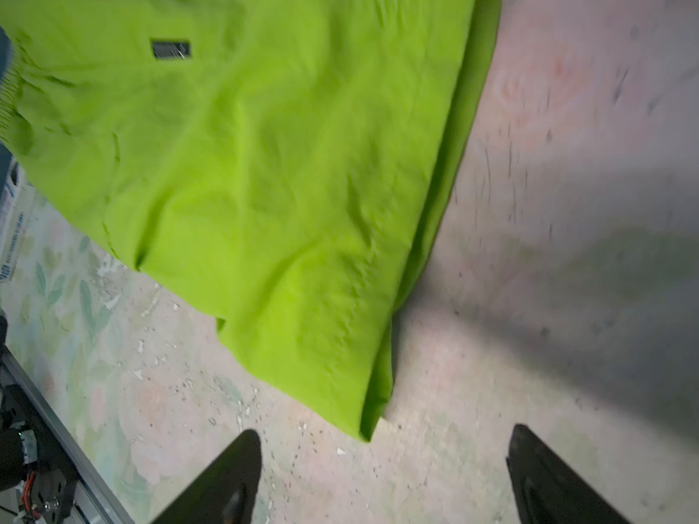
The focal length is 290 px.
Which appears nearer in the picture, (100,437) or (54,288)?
(100,437)

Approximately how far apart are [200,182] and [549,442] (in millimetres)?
227

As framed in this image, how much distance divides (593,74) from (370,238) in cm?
12.3

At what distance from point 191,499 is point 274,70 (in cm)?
17.0

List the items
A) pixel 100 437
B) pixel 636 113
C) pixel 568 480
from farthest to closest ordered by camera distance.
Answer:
pixel 100 437 > pixel 636 113 > pixel 568 480

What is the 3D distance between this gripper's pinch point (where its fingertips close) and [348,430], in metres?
0.06

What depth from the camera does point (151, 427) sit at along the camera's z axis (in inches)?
11.22

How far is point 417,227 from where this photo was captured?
0.16 metres

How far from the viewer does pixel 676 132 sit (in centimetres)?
10.9

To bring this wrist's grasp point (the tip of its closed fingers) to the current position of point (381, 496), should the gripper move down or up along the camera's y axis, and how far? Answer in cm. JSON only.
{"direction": "down", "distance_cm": 7.4}

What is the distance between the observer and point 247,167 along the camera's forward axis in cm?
16.2

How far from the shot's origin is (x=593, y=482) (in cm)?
11.5

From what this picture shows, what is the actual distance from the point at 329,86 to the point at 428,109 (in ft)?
0.17

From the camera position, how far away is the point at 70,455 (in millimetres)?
360

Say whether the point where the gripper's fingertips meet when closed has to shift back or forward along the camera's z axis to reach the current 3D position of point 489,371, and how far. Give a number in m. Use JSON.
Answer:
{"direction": "forward", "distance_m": 0.048}

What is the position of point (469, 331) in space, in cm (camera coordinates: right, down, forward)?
(6.3, 3.4, 14.6)

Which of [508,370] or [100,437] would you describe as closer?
[508,370]

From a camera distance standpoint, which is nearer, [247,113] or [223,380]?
[247,113]

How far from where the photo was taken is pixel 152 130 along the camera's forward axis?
0.23 m

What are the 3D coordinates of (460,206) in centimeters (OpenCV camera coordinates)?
(6.0, -2.7, 15.3)

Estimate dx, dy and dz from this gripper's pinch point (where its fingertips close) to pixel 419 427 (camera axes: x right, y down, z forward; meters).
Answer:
(0.030, 0.032, 0.065)

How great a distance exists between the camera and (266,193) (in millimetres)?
161

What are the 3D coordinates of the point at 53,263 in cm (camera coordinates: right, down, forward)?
(-36.1, 0.2, 40.7)

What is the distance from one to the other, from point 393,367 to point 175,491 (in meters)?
0.23

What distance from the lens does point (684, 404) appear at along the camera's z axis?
102 millimetres

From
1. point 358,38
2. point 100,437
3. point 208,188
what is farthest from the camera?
point 100,437

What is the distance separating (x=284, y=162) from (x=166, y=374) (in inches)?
8.84
